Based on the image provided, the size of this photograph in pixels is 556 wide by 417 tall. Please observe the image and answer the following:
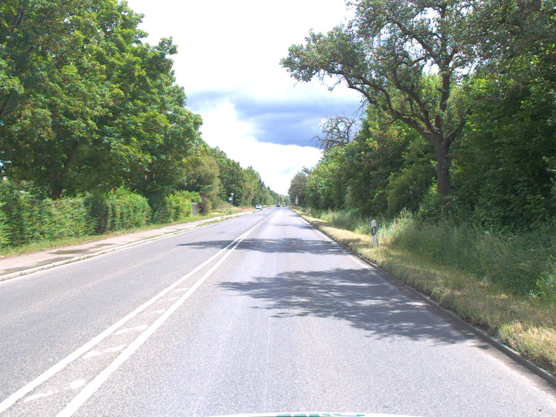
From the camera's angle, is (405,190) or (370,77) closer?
(370,77)

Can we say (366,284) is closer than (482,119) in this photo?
Yes

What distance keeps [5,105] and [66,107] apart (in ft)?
8.29

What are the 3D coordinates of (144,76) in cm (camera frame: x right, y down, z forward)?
(-690, -652, 2923)

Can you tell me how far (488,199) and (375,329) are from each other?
1272cm

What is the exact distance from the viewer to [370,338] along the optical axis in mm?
6702

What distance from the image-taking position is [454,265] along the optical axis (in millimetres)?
13836

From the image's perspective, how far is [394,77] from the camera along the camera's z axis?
2017cm

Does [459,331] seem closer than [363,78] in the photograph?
Yes

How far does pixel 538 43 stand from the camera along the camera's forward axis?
291 inches

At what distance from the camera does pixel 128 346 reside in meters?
6.22

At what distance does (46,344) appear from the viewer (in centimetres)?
635

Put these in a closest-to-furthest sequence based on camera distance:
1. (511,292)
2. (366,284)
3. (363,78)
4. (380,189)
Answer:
1. (511,292)
2. (366,284)
3. (363,78)
4. (380,189)

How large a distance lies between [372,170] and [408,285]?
27419mm

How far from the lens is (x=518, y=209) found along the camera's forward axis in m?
15.9

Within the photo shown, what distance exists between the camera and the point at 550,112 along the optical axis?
42.1 ft

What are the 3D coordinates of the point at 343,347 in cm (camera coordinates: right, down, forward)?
(73, 147, 619)

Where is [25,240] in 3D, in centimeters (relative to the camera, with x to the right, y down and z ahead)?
(-991, 119, 2232)

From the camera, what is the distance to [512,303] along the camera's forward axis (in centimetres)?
790

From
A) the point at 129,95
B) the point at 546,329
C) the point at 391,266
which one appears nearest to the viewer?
the point at 546,329

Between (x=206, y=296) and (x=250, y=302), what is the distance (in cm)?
95

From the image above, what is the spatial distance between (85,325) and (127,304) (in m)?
1.53

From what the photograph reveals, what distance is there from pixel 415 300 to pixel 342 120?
34229 millimetres
